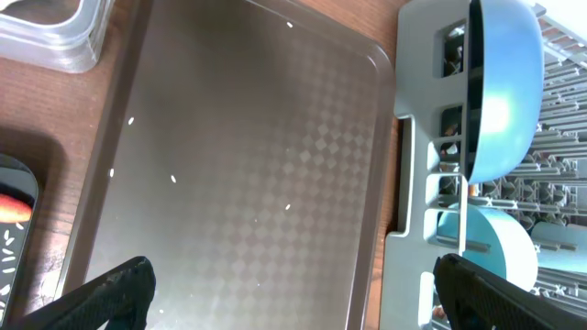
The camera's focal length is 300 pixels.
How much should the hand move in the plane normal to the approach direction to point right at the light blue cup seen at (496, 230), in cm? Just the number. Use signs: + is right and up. 20.4, -11.9
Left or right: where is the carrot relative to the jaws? left
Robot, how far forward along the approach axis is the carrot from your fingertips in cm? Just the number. 10.4
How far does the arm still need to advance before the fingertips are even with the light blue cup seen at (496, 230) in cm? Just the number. 17.0
